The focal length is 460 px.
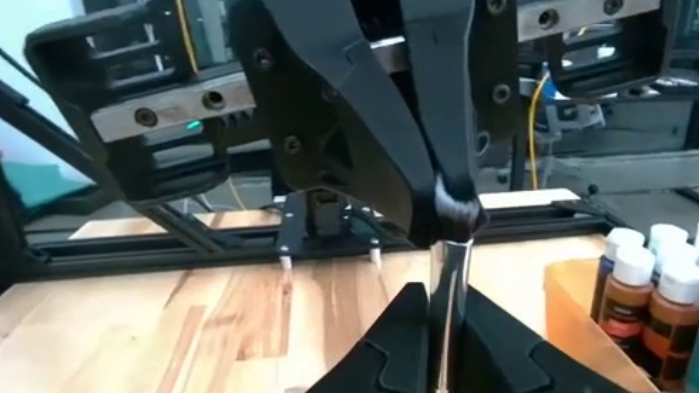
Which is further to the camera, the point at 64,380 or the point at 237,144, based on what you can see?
the point at 64,380

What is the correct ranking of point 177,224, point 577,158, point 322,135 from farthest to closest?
point 577,158
point 177,224
point 322,135

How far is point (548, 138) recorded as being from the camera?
2.873m

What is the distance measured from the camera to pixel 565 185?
314.2 centimetres

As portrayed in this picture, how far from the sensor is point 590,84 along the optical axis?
5.97 inches

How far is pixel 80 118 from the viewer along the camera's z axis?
0.138 m

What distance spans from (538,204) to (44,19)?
346.6 centimetres

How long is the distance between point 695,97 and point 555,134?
0.840 m

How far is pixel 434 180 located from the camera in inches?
3.03

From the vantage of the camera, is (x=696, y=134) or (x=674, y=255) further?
(x=696, y=134)

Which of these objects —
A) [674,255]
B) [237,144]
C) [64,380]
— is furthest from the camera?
[64,380]

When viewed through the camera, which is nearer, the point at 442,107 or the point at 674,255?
the point at 442,107

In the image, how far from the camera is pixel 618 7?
0.134 m

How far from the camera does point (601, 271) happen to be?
0.358 meters

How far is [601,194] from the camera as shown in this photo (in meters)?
3.021

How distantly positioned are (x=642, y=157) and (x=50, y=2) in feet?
14.549

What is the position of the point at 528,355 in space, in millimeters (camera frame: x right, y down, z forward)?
(27, 24, 65)

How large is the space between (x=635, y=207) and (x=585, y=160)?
2.960ft

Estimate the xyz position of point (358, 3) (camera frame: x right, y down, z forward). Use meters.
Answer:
(0.003, -0.050, 0.123)

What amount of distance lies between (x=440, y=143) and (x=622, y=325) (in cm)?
33.7

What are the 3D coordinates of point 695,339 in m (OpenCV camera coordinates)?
(0.248, 0.103, 0.300)

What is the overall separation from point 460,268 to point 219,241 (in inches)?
20.95

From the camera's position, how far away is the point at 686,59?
10.745 feet
